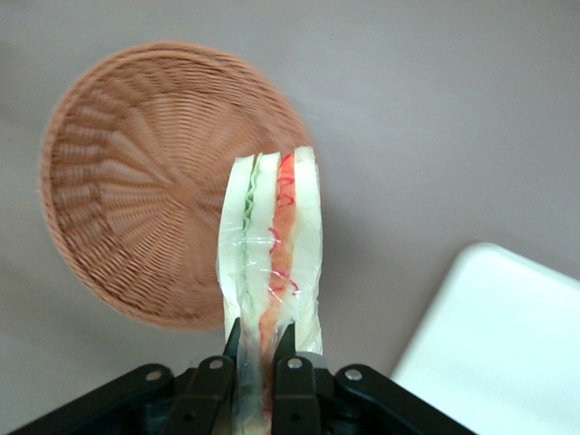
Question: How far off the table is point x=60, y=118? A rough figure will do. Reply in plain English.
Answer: Relative to the table, the height of point x=60, y=118 is 2 inches.

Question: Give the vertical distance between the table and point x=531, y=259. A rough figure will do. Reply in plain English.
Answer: Relative to the table, the height of point x=531, y=259 is 0 inches.

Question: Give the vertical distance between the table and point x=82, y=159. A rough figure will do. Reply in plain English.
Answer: Relative to the table, the height of point x=82, y=159 is 1 inch.

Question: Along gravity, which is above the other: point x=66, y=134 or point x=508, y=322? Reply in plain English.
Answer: Of point x=66, y=134 and point x=508, y=322, point x=66, y=134 is higher.

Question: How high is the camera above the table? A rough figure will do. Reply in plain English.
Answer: The camera is 16 inches above the table.

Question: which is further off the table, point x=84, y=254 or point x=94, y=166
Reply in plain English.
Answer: The one that's higher is point x=84, y=254.

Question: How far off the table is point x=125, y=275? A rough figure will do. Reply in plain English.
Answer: Point x=125, y=275 is 1 inch above the table.

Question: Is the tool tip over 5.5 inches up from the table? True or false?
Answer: True.

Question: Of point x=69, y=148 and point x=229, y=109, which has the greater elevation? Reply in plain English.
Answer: Of point x=69, y=148 and point x=229, y=109, point x=69, y=148 is higher.

